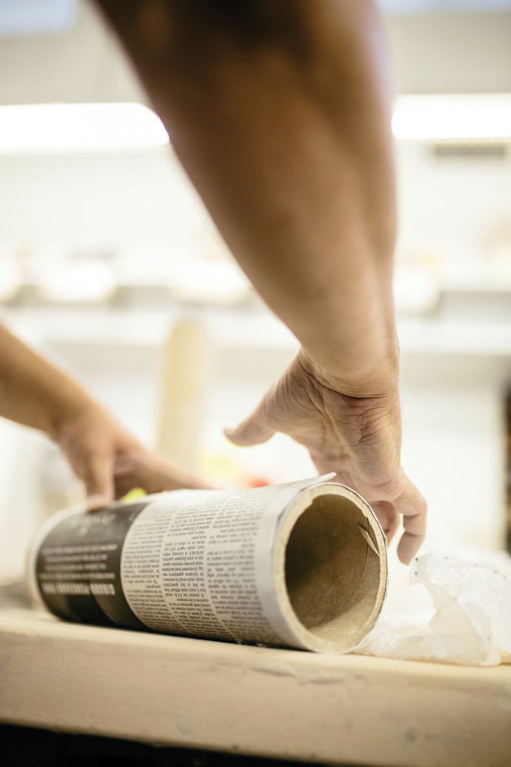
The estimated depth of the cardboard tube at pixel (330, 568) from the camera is 51.8 cm.
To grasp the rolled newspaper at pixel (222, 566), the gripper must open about 8.7 cm.
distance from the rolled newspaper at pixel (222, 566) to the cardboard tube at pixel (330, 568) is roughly 8.2 cm
